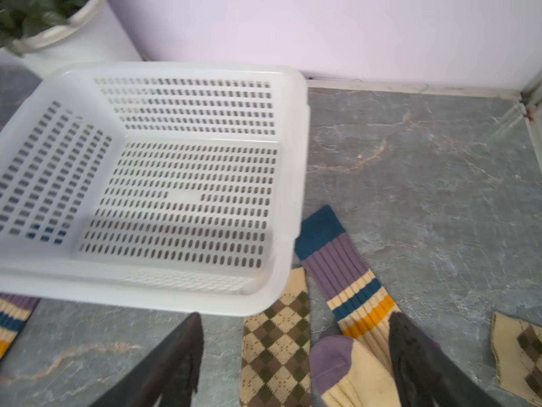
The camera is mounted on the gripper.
(1) I'd like the distance from the camera to the white basket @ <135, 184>.
Options: 0.717 meters | 0.174 meters | 0.353 meters
Solution: 0.353 meters
(2) how do i move the hand so it points straight at the tan argyle sock @ <275, 379>, left/right and up/down
Options: right by 0.021 meters, up by 0.178 meters | left by 0.021 meters, down by 0.178 meters | right by 0.021 meters, down by 0.178 meters | left by 0.021 meters, up by 0.178 meters
Solution: left by 0.021 meters, down by 0.178 meters
(3) Sideways move to line up with the white basket, please.
Options: right by 0.249 meters | left by 0.249 meters
Solution: left by 0.249 meters
(4) What's the camera depth reading for the tan argyle sock @ <275, 379>?
Options: 0.160 meters | 0.239 meters | 0.358 meters | 0.536 meters
Solution: 0.239 meters
